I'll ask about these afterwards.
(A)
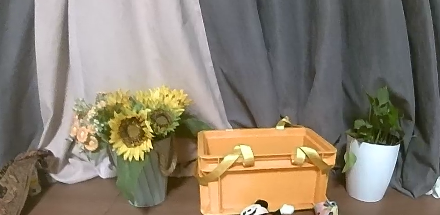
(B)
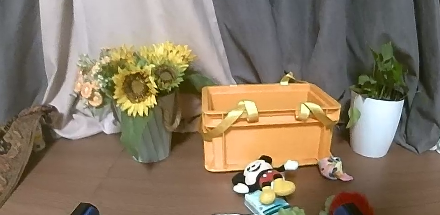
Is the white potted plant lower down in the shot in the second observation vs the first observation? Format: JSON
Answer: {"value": "no"}
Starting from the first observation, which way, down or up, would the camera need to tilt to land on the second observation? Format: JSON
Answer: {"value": "down"}
